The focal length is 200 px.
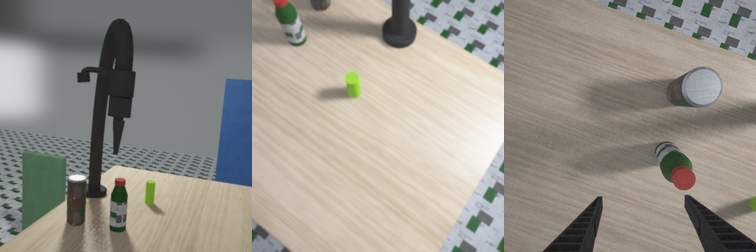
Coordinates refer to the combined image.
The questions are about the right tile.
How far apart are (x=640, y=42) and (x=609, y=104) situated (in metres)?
0.13

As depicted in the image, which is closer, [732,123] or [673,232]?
[732,123]

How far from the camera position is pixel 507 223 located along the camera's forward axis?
43.1 centimetres

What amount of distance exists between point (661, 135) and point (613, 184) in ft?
0.46

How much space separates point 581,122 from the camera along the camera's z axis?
0.40 metres

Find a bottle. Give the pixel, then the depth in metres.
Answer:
(675, 166), 0.283 metres

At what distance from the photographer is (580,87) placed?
39.6 cm

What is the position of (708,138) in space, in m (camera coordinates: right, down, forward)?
(0.156, 0.026, 0.403)

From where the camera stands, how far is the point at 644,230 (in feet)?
1.40

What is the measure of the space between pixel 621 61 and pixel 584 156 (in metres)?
0.20

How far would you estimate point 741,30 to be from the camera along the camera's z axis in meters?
1.25

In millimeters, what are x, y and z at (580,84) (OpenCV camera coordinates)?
(-98, -81, 395)

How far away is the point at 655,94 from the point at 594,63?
0.439ft

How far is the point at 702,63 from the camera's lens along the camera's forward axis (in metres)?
0.39

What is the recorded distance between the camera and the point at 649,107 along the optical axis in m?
0.40

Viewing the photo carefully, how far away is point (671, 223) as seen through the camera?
0.42 meters

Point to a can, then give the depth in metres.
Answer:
(695, 88), 0.261 metres

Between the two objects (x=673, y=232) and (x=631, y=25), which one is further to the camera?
(x=673, y=232)
